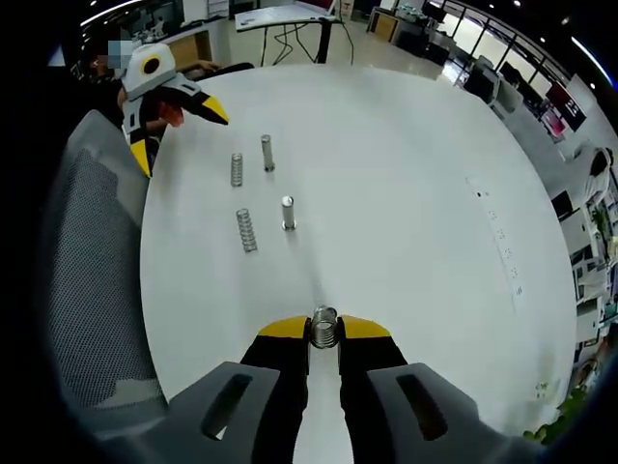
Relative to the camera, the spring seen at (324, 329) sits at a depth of 110mm.
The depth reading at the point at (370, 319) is 209mm.
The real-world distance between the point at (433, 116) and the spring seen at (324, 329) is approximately 533mm.
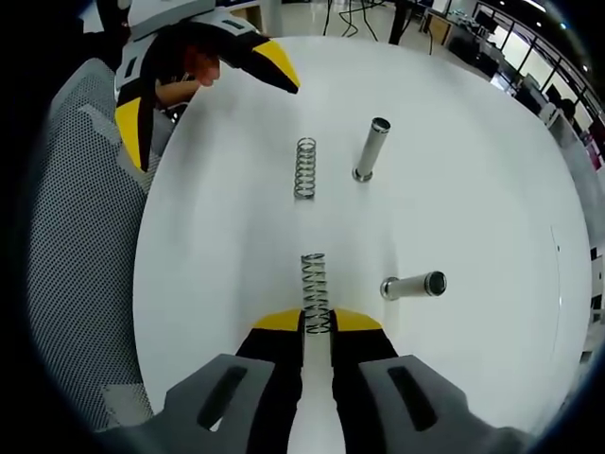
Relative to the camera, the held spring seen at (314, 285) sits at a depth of 130mm.
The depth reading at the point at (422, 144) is 177mm.
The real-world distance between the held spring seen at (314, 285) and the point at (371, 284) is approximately 39mm.
